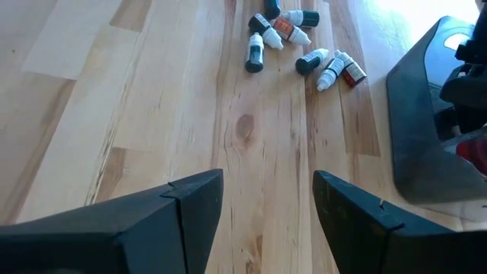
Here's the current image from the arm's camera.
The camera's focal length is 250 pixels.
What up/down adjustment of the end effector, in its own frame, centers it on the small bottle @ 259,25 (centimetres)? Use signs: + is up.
8
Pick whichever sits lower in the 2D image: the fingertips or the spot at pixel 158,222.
the spot at pixel 158,222
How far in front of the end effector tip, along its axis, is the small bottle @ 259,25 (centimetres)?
21
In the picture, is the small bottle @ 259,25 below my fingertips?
no
